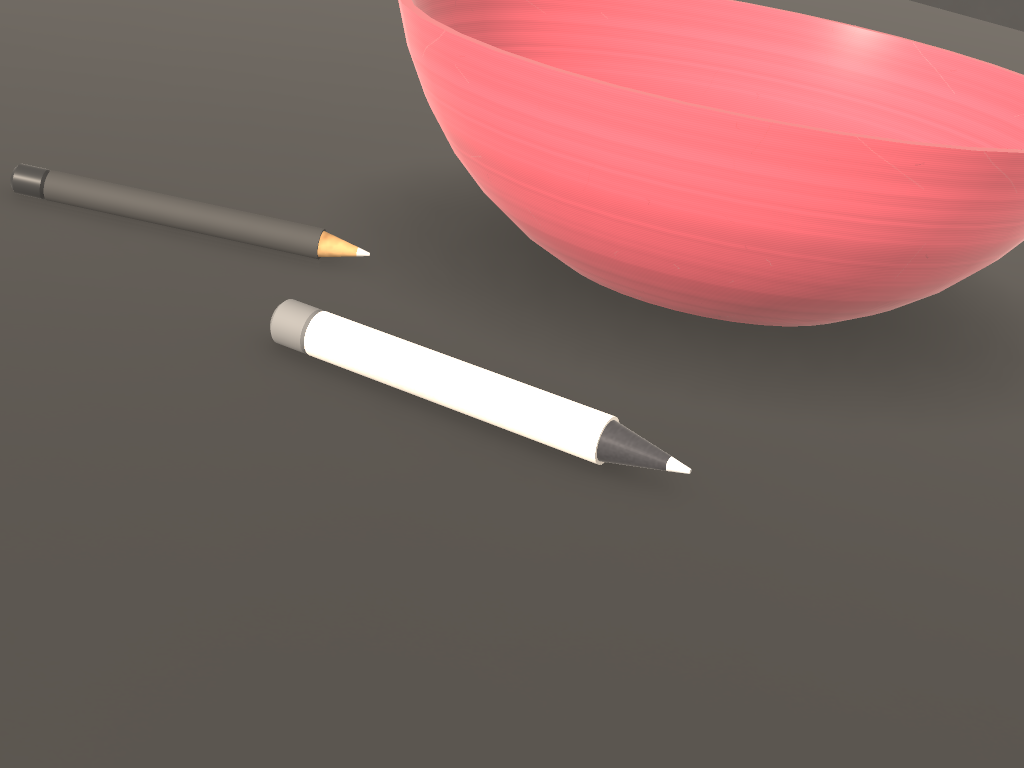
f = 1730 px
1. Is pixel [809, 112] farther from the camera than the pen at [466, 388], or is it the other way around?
pixel [809, 112]
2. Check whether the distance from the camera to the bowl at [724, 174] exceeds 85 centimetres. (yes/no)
no
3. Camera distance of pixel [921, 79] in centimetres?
50.2 centimetres
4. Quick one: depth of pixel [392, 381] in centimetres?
33.9 centimetres
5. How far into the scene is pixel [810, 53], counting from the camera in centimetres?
51.8 centimetres
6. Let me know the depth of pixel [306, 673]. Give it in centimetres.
23.8 centimetres
